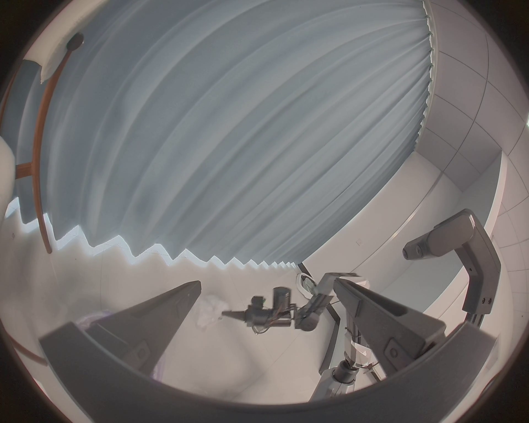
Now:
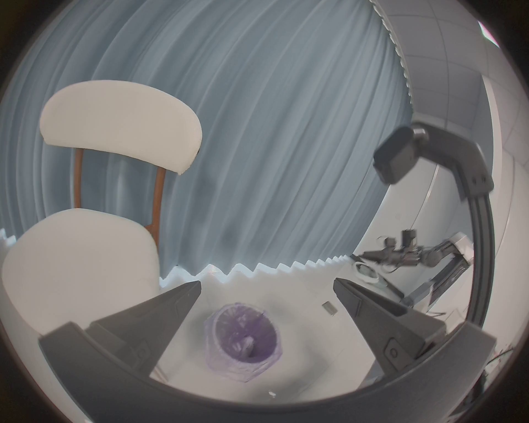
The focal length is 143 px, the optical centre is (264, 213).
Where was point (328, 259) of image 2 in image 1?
[274, 263]
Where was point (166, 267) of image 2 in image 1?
[63, 225]
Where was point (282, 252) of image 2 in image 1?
[220, 243]
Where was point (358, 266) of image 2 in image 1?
[303, 278]
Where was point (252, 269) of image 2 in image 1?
[173, 256]
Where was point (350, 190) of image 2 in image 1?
[323, 198]
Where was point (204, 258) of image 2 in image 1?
[107, 225]
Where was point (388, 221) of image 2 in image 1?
[346, 245]
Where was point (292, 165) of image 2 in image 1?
[261, 136]
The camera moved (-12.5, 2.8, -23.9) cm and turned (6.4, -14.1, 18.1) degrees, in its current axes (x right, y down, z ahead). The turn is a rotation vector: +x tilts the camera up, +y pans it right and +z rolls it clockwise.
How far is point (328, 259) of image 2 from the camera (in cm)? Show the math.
Match in image 1: (274, 263)
Lens distortion: too large to triangulate
Depth ≈ 163.8 cm
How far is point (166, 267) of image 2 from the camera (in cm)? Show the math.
Match in image 1: (63, 225)
Lens distortion: too large to triangulate
Depth ≈ 62.6 cm
